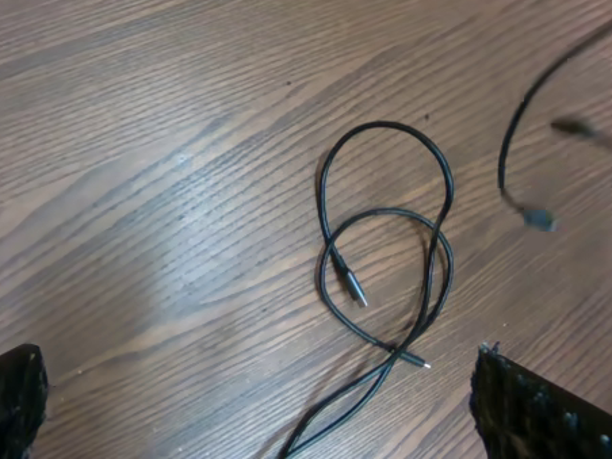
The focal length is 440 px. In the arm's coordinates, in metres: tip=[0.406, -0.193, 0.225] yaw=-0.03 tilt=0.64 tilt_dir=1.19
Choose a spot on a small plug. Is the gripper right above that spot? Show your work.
Small plug: at (539, 220)
Where the gripper would land: (183, 306)
Offset right in the image: about 0.323 m
Offset up in the image: about 0.077 m
Image right, in the arm's axes = (cos(yaw), sin(yaw)) = (cos(-0.03), sin(-0.03)) = (1.000, -0.030)
Image up, in the arm's axes = (-sin(yaw), cos(yaw)) = (0.030, 1.000)
Move = offset right * image right + offset up * image up = 0.323 * (1.000, -0.030) + 0.077 * (0.030, 1.000) = (0.325, 0.067) m
New position = tip + move = (0.406, -0.193) + (0.325, 0.067) = (0.731, -0.126) m
Length of the move = sqrt(0.325^2 + 0.067^2) = 0.332 m
Lined up (within 0.02 m)? 0.332 >= 0.02, so no
